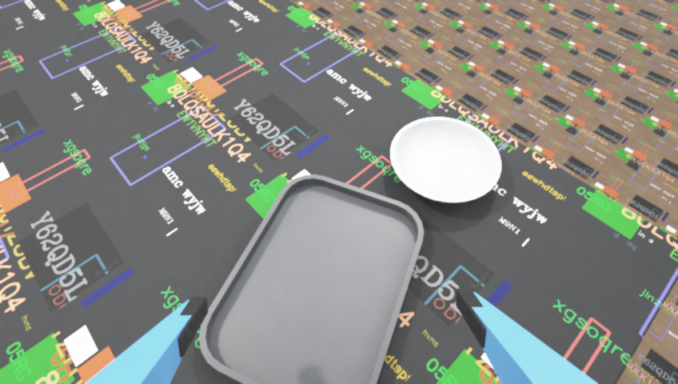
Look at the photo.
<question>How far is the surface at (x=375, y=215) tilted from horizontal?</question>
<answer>0°</answer>
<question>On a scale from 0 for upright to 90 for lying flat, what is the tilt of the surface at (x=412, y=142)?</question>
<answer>50°</answer>
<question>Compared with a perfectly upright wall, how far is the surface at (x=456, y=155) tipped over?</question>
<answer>89°</answer>
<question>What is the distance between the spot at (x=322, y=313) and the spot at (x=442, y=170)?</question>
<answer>136 mm</answer>
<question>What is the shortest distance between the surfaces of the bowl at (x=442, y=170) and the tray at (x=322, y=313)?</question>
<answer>11 mm</answer>
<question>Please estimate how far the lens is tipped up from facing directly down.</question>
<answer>34°</answer>
